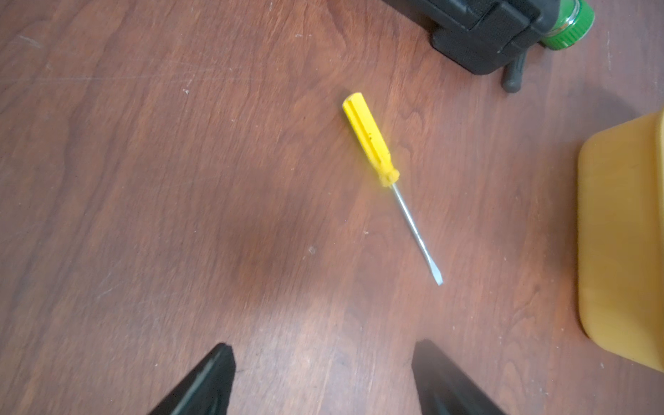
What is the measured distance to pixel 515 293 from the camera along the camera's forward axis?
0.24 m

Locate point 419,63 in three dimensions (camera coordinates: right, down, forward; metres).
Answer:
(0.080, -0.122, 0.222)

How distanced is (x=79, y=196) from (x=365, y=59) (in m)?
0.22

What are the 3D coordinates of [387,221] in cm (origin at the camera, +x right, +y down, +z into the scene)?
(4.5, 1.1, 19.8)

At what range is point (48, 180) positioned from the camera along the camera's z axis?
5.12 inches

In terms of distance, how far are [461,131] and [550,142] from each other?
0.13m

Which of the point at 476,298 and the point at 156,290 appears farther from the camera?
the point at 476,298

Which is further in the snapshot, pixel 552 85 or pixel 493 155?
pixel 552 85

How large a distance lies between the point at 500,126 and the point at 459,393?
0.856 feet

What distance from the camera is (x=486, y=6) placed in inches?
7.14

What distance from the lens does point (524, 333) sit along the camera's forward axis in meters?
0.24

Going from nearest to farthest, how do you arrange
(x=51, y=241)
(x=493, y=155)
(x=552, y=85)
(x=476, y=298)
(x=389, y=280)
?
1. (x=51, y=241)
2. (x=389, y=280)
3. (x=476, y=298)
4. (x=493, y=155)
5. (x=552, y=85)

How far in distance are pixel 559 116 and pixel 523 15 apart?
0.16 metres

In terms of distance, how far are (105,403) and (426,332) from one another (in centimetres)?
21.9

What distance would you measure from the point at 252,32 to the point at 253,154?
0.277 feet

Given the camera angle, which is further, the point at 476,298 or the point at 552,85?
the point at 552,85

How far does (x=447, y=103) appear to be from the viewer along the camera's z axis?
0.23 meters

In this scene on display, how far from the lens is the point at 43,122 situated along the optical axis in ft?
0.43

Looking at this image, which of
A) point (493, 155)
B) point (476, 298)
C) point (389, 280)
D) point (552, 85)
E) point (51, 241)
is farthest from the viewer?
point (552, 85)

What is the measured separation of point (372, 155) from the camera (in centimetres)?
18.7

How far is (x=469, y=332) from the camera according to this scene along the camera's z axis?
0.709 feet

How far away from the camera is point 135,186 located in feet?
0.47

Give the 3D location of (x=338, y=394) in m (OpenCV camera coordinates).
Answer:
(0.005, 0.128, 0.173)
